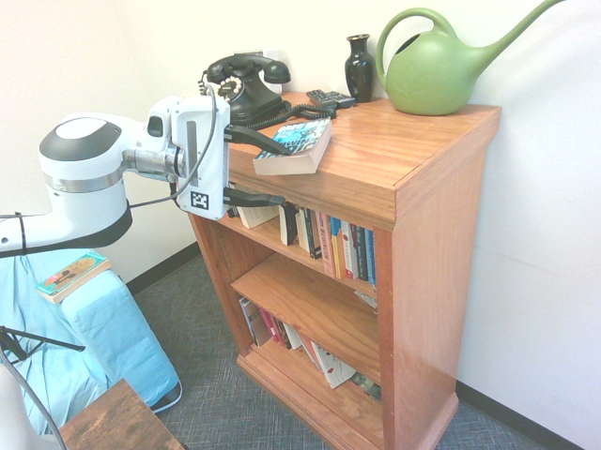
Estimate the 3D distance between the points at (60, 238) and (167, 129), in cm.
21.5
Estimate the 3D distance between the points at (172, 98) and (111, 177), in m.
0.142
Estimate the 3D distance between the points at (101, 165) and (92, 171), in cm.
1.4
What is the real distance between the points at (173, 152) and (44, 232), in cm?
20.7
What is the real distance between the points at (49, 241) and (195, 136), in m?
0.250
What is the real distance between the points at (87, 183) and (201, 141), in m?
0.161
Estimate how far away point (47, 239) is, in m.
0.514
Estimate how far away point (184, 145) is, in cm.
55.2
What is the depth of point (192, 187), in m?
0.598
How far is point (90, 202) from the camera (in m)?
0.503
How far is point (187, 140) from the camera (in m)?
0.549
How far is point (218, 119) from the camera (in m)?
0.518
